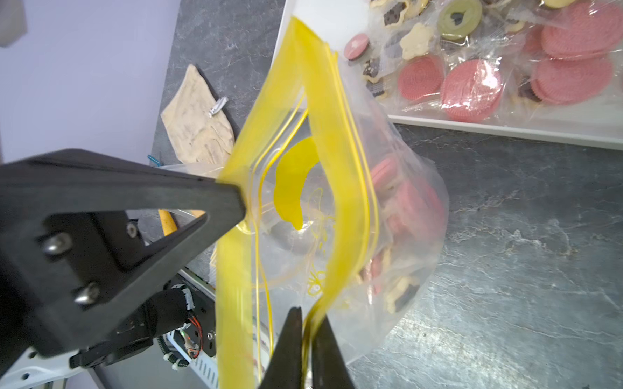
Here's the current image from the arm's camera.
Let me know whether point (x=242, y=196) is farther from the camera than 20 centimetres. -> nope
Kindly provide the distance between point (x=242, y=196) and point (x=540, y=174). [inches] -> About 9.6 inches.
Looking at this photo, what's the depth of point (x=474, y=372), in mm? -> Approximately 217 millimetres.
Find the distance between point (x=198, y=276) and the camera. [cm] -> Around 41.6 centimetres.
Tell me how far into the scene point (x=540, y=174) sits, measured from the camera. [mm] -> Somewhere near 203 millimetres.
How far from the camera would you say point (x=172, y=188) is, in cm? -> 9.0 centimetres, roughly.
